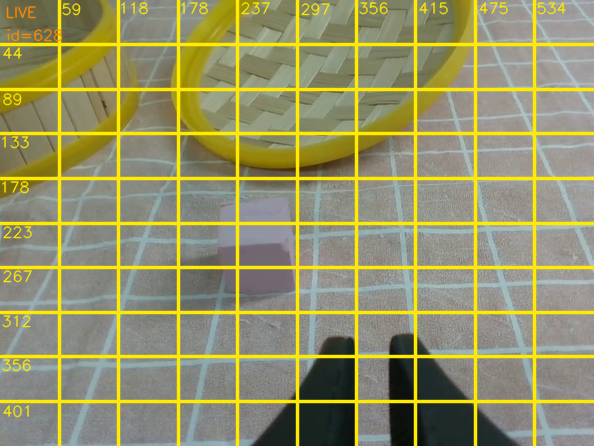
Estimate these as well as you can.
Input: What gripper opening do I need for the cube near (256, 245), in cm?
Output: 3.4
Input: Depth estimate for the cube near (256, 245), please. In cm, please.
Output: 24.7
